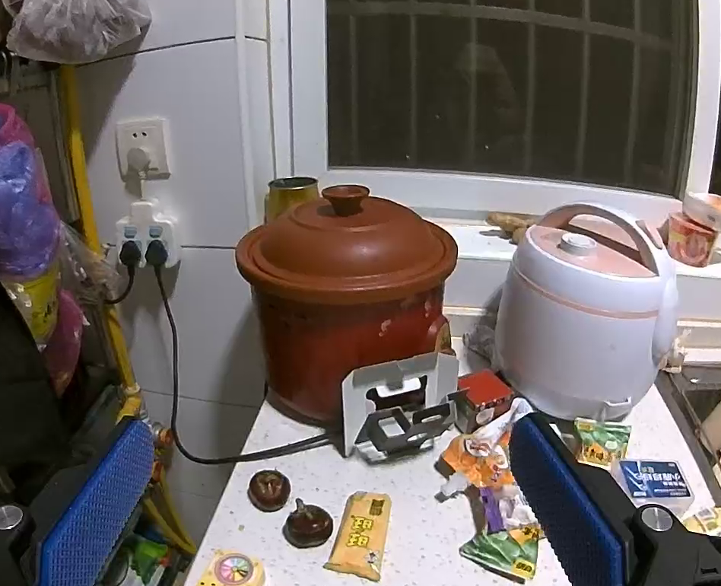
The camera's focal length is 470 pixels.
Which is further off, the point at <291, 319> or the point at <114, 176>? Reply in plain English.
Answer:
Looks like the point at <114, 176>.
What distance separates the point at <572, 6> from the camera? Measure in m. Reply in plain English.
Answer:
Depth: 0.666m.
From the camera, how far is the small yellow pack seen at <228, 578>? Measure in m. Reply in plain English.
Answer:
It's about 0.310m away.
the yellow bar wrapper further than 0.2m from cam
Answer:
Yes.
